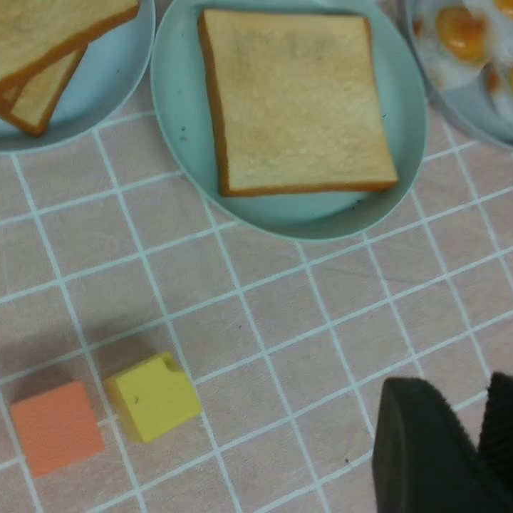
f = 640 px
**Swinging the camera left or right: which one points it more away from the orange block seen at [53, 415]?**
right

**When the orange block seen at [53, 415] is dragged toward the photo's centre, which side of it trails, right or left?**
left

